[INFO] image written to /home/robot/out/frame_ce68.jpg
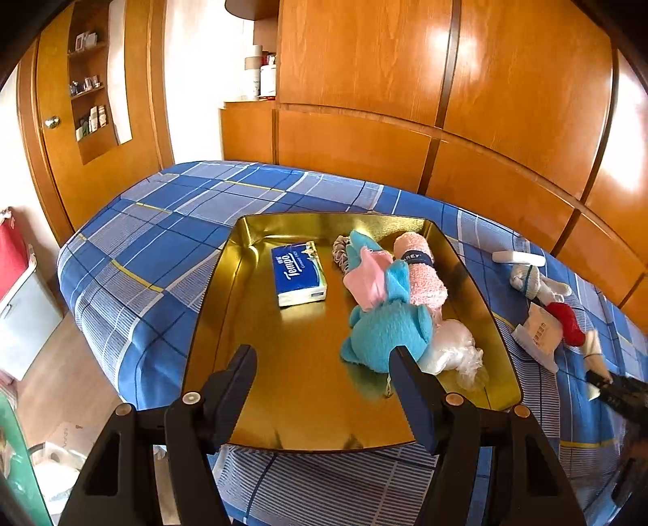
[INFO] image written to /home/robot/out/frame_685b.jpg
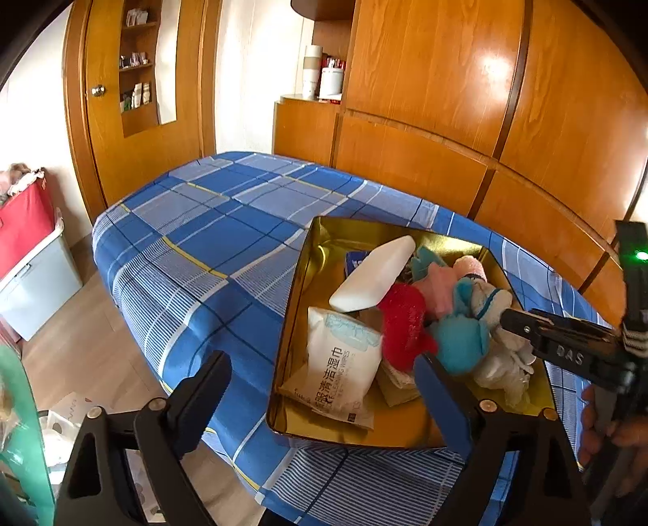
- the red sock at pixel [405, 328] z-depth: 194 millimeters
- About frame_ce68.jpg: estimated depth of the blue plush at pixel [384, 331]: 190 millimeters
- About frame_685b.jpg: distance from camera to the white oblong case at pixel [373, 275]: 213 millimeters
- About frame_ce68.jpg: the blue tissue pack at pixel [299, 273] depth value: 263 millimeters
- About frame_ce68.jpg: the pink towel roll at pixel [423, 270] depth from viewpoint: 259 millimeters
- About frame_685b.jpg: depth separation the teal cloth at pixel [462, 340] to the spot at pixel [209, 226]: 174 millimeters
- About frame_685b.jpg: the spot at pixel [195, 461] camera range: 518 millimeters
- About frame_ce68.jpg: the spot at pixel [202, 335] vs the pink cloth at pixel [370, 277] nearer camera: the spot at pixel [202, 335]
